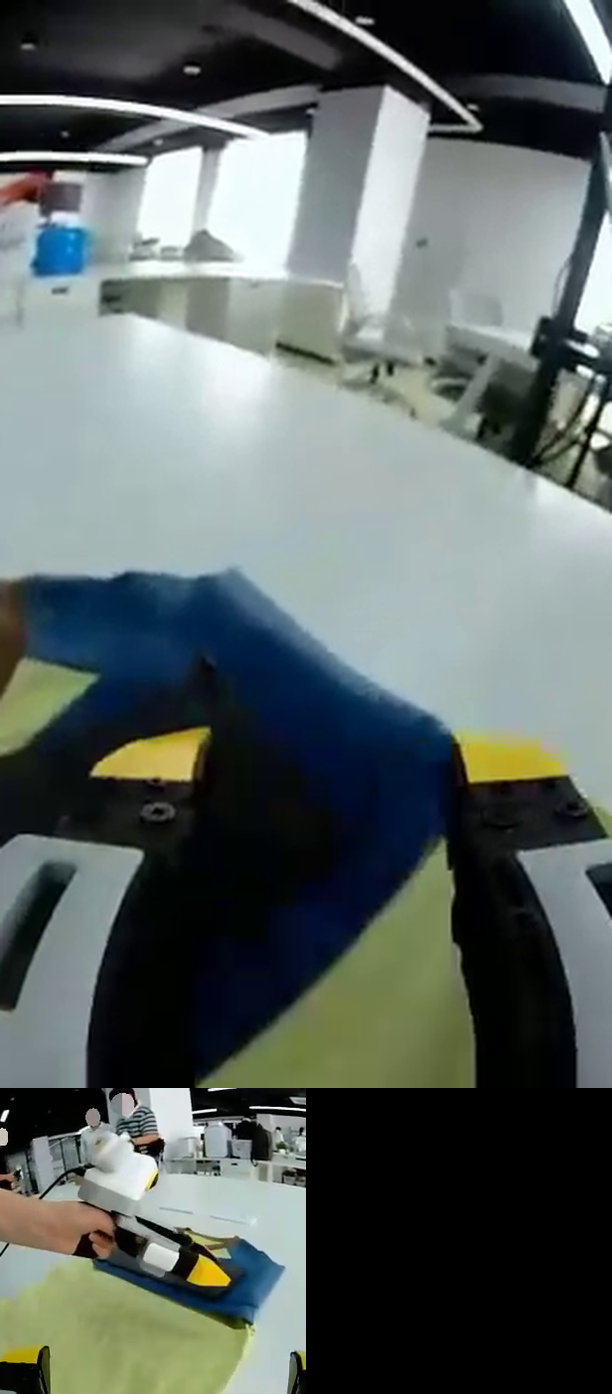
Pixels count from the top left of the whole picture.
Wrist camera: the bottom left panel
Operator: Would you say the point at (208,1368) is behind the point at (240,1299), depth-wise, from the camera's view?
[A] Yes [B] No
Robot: [B]
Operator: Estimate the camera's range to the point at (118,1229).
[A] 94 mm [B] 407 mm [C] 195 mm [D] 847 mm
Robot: [C]
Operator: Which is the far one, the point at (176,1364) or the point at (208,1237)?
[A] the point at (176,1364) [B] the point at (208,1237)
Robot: [B]
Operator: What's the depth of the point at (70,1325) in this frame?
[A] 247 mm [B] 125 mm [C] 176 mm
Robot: [A]
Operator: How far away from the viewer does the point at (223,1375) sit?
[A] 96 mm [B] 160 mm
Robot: [B]
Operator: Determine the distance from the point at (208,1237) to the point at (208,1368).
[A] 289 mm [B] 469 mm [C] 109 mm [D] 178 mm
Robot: [A]
